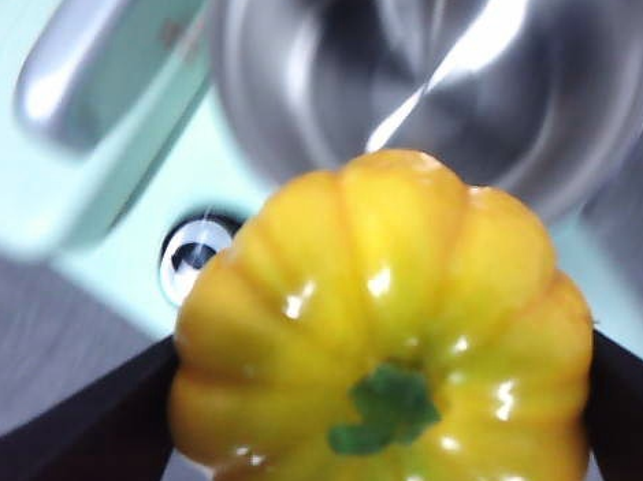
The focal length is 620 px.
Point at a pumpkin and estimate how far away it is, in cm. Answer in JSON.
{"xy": [382, 349], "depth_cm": 9.5}
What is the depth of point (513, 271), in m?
0.100
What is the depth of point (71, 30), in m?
0.233
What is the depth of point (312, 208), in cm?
10.2
